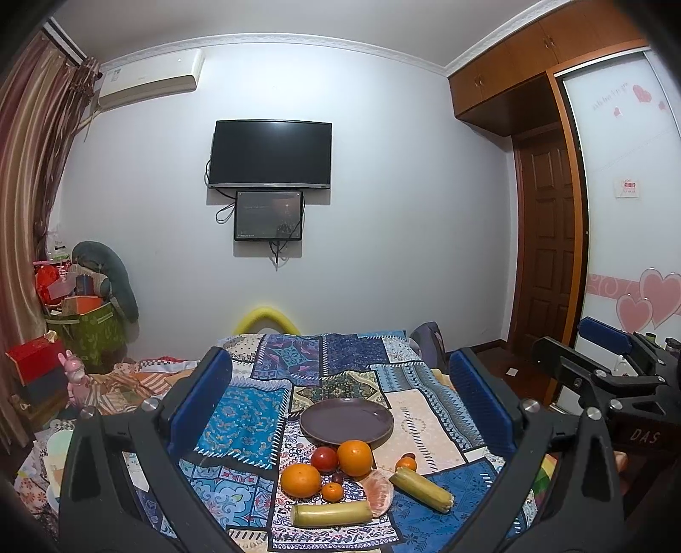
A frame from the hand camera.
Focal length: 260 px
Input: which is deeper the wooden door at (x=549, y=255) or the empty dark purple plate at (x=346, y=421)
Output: the wooden door
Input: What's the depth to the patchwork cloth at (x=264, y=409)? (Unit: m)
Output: 0.524 m
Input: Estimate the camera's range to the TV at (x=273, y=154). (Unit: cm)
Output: 137.3 cm
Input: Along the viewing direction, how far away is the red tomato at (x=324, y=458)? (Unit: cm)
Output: 34.9 cm
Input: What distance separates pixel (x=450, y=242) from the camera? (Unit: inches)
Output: 72.2 in
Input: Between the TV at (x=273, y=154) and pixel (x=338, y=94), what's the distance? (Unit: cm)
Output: 65.8 cm
